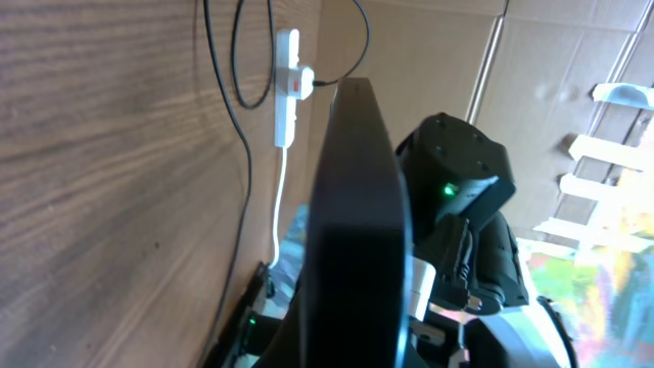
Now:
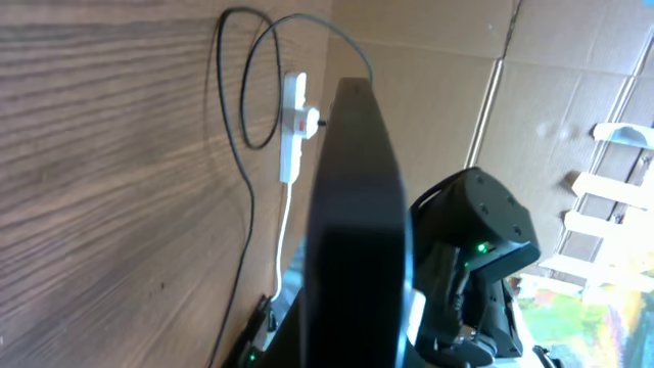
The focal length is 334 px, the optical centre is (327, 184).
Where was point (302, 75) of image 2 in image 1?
[295, 32]
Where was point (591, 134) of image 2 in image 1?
[590, 95]
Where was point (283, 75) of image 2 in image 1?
[275, 31]
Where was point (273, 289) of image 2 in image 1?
[270, 256]
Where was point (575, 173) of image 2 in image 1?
[573, 136]
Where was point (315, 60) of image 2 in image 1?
[308, 17]
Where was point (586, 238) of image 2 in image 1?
[580, 201]
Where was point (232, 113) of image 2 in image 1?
[223, 67]
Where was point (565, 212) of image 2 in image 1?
[561, 175]
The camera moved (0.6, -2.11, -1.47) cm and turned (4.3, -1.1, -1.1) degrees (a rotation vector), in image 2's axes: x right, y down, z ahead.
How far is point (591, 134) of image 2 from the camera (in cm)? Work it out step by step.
Same point in image 1: (590, 95)
Lens distortion: small
With the camera's turn undone = (590, 95) rotated by (-4.3, 1.1, 1.1) degrees = (597, 125)
Shift in y = 125 − 134 = -9 px, too small to triangulate
Depth ≈ 85.2 cm
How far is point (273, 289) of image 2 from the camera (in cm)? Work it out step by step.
Same point in image 1: (270, 256)
Lens distortion: small
With the camera's turn undone = (270, 256) rotated by (-4.3, 1.1, 1.1) degrees = (274, 281)
Shift in y = 281 − 289 = -8 px, too small to triangulate
Depth ≈ 76.2 cm
